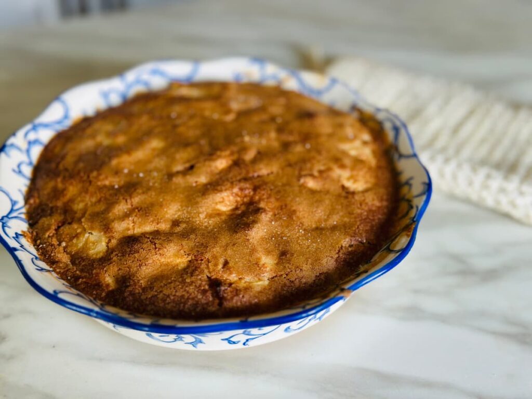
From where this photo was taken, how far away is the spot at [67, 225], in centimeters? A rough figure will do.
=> Roughly 46 centimeters.
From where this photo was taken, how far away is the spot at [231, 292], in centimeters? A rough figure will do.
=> Roughly 42 centimeters.
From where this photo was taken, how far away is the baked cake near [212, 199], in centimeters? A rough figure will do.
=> Roughly 46 centimeters.
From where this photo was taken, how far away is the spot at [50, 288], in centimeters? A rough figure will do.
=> Roughly 41 centimeters.
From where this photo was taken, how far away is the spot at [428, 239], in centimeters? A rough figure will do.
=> Roughly 53 centimeters.
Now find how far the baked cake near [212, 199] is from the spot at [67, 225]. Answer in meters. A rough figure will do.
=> Roughly 0.09 meters.
